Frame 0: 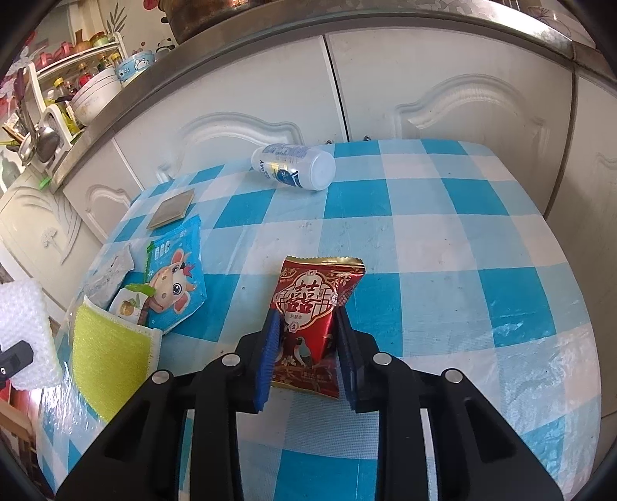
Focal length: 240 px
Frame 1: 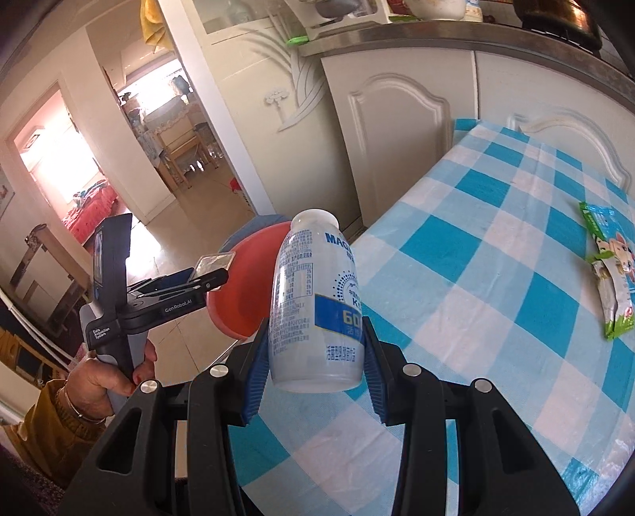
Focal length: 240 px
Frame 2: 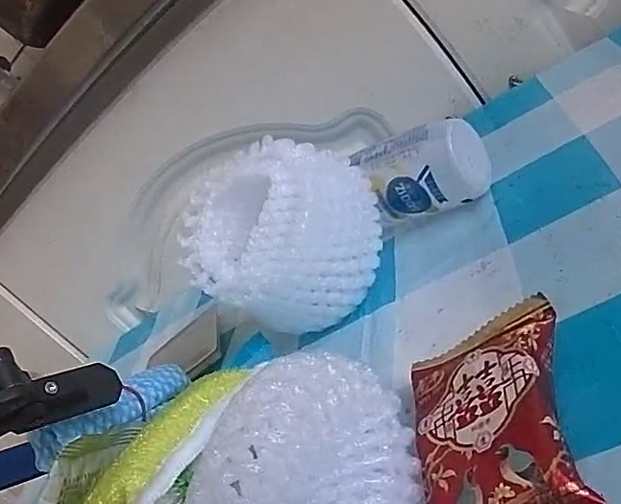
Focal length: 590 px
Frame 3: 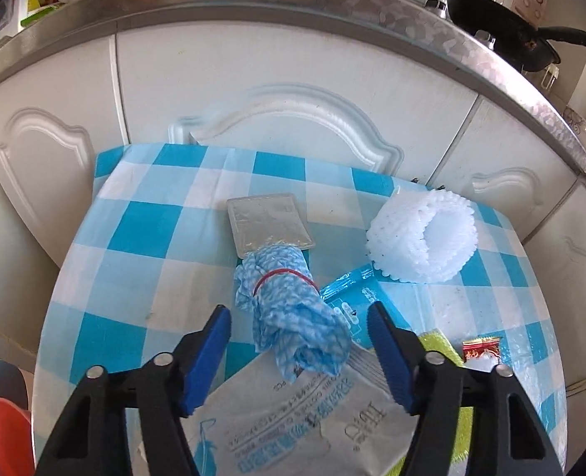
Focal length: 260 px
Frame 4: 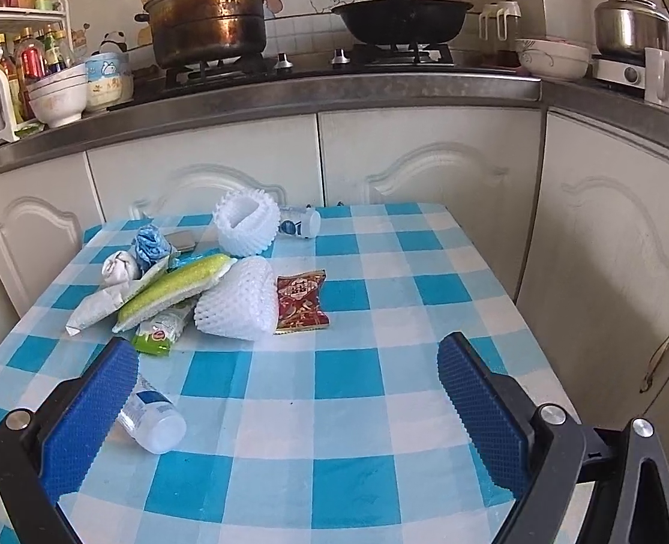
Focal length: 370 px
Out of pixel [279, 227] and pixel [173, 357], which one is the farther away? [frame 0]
Pixel [279, 227]

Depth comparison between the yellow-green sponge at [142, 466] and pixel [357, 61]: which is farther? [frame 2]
Pixel [357, 61]

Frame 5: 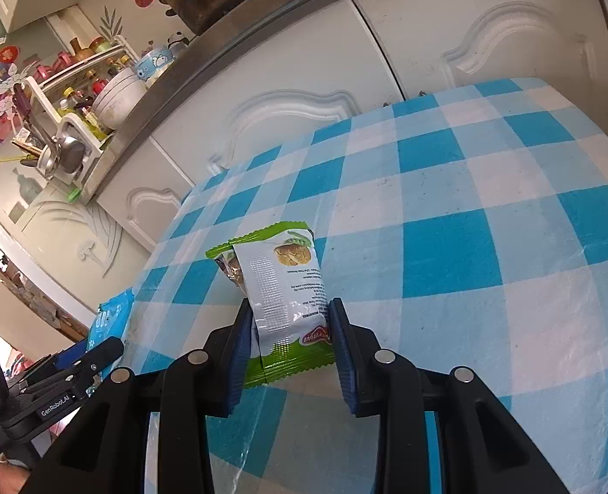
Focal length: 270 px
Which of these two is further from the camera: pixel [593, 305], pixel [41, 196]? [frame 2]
Pixel [41, 196]

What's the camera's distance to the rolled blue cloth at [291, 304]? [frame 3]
109mm

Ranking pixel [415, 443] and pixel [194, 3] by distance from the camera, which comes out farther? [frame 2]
Pixel [194, 3]

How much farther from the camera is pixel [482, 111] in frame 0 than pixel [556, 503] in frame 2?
93mm

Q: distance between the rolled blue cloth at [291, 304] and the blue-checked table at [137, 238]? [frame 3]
150mm

